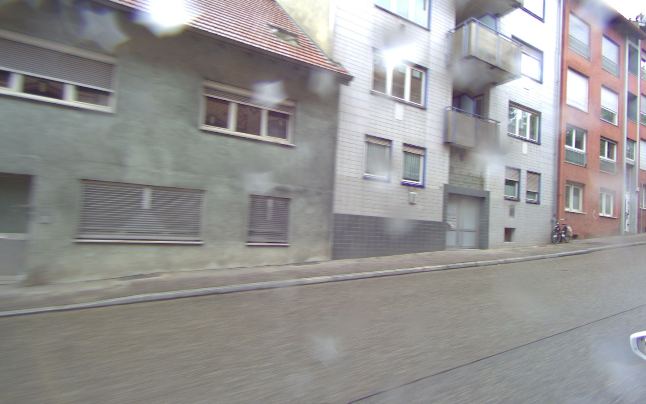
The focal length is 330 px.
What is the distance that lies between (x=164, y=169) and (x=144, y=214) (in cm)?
107

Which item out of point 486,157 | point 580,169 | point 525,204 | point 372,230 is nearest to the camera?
point 372,230

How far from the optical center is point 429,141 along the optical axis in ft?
38.8

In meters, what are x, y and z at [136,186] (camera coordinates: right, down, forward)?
(-4.19, -0.38, 7.33)

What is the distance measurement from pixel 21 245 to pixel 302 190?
6.14 meters

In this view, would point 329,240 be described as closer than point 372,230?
Yes

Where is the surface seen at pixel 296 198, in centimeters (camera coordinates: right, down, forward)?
(-80, -17, 918)

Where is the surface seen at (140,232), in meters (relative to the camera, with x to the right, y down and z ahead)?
(-4.16, 0.60, 7.46)

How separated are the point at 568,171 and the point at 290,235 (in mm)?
15306

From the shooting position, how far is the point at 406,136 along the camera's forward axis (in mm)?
11284

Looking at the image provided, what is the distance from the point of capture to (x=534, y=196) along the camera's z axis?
15286 mm

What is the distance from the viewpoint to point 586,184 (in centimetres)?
1760

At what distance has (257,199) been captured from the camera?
28.7 ft

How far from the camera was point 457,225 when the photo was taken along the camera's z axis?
12957mm

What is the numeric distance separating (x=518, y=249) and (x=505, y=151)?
406cm

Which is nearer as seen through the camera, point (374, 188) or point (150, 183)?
point (150, 183)

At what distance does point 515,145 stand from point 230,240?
12.8 meters

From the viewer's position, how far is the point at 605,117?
19621mm

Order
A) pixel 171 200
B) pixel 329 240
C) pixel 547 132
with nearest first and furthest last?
1. pixel 171 200
2. pixel 329 240
3. pixel 547 132

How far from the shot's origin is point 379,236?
10.7 metres

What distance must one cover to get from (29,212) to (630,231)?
2775cm

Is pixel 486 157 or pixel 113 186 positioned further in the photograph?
pixel 486 157

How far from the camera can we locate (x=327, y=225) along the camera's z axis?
963 cm
